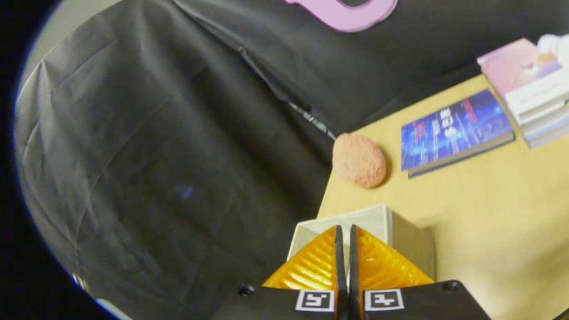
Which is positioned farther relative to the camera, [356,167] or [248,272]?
[248,272]

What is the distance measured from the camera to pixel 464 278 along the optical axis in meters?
0.22

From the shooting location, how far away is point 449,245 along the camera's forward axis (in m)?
0.29

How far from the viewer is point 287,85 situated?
898 mm

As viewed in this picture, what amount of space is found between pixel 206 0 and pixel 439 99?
1.07 metres

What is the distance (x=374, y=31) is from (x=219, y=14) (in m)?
0.67

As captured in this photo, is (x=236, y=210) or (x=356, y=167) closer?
(x=356, y=167)

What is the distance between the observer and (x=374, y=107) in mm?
824

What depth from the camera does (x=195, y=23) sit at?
0.79 m

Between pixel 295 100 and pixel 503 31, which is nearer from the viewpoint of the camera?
pixel 503 31

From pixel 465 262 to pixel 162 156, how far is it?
0.80 metres

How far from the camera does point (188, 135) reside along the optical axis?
0.70 m

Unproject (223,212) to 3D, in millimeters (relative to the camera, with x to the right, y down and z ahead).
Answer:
(-200, 189, 677)

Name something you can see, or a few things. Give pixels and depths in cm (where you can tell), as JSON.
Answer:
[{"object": "blue book", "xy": [455, 132], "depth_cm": 38.6}, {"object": "white storage box", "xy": [401, 230], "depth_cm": 26.7}, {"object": "pink sponge-like ball", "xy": [360, 161], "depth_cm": 53.8}, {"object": "bench", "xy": [554, 218]}]

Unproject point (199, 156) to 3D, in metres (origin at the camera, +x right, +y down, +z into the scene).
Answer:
(-0.280, -0.009, 0.698)

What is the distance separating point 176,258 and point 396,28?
104.9 cm

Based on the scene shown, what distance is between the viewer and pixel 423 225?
1.199ft

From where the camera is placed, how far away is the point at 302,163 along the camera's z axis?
89.1cm
